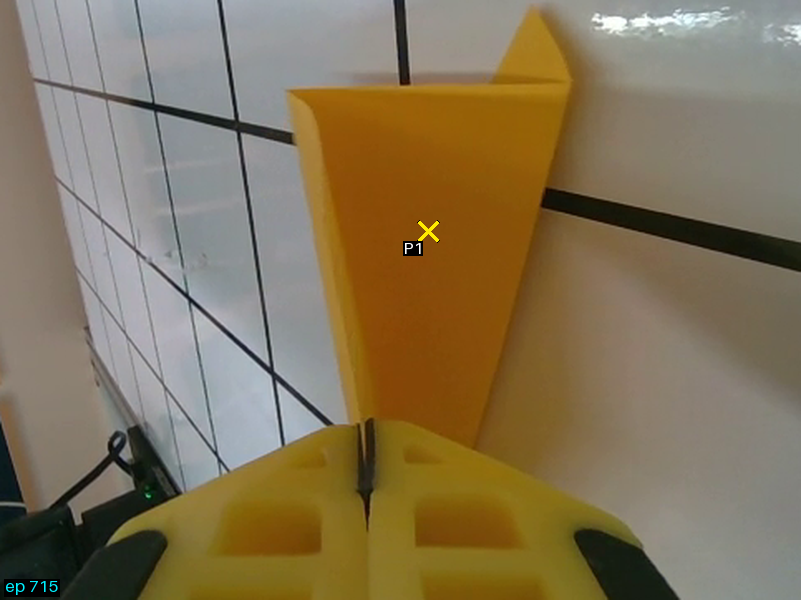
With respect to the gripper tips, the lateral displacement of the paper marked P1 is 0.4 in to the right.
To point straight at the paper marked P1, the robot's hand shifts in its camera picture up.
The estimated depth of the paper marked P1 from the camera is 4.4 in.
